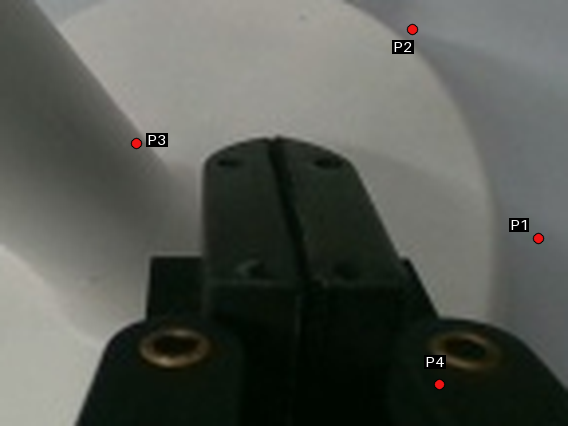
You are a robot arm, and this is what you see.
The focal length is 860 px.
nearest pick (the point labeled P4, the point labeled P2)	the point labeled P4
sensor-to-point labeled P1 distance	5.7 inches
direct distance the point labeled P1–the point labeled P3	3.0 inches
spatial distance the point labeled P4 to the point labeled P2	4.3 inches
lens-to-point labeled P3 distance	3.8 inches
